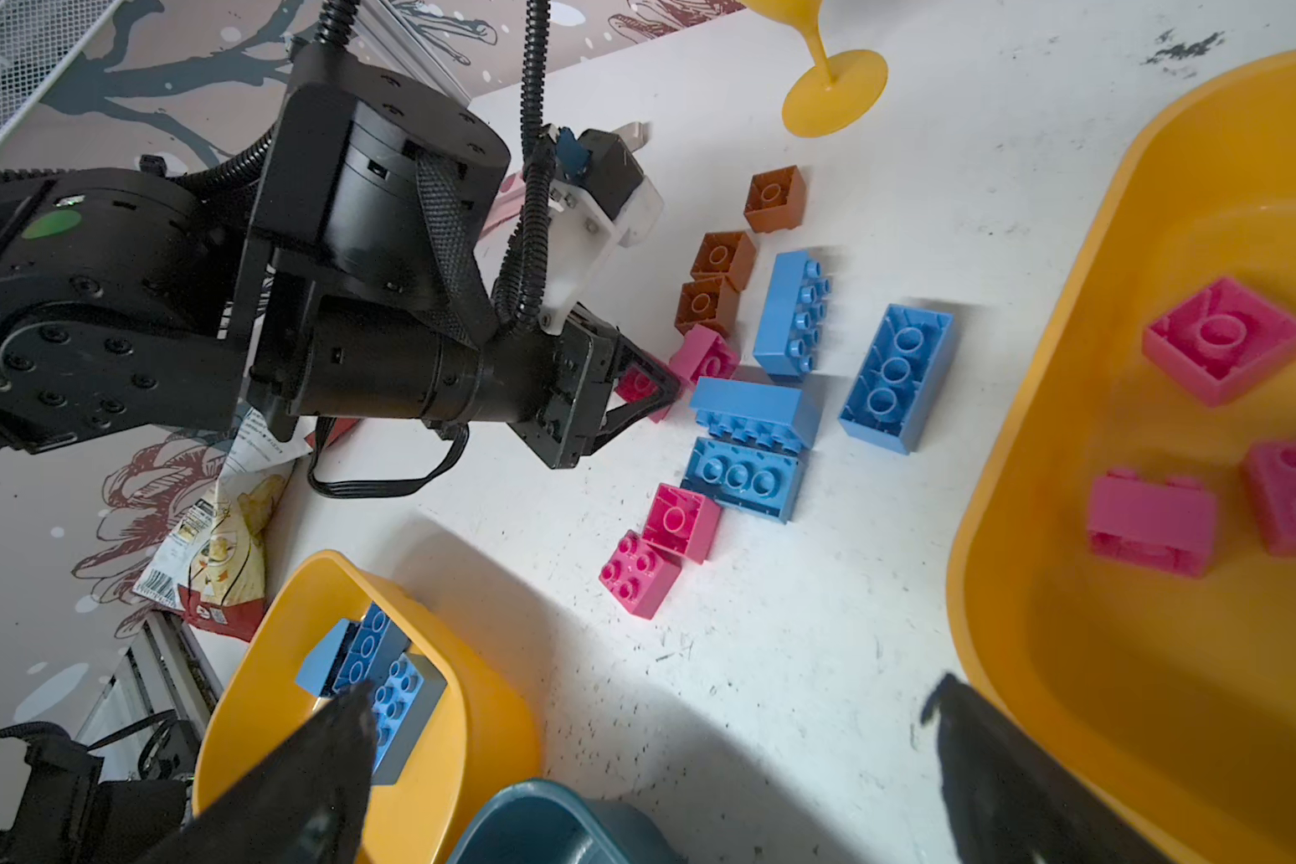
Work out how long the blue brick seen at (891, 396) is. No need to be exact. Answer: ~70 mm.
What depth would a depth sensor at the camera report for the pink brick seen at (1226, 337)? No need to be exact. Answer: ~212 mm.
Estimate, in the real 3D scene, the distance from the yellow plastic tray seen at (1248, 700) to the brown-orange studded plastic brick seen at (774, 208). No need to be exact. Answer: ~294 mm.
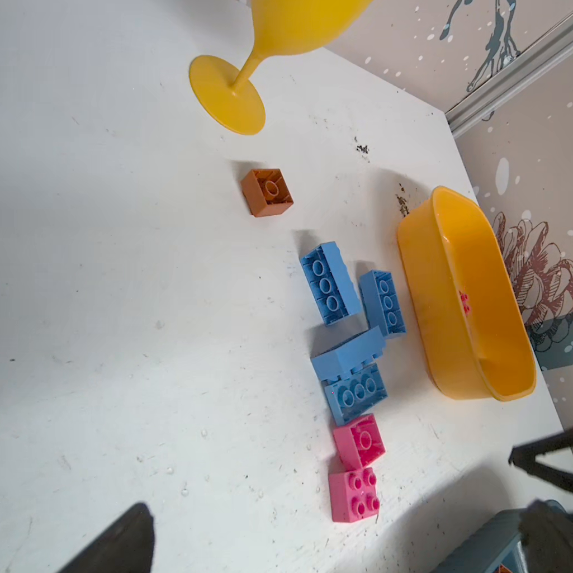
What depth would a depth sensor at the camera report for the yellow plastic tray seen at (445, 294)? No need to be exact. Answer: ~407 mm.
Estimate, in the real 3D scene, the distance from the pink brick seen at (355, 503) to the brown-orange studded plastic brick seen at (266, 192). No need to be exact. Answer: ~238 mm.
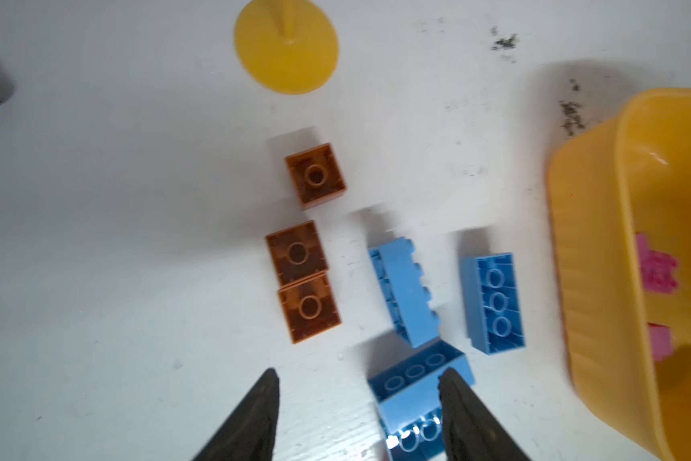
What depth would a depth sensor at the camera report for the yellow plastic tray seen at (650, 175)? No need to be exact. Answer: ~258 mm.
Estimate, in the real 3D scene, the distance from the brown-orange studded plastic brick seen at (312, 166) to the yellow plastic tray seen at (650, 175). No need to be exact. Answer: ~319 mm.
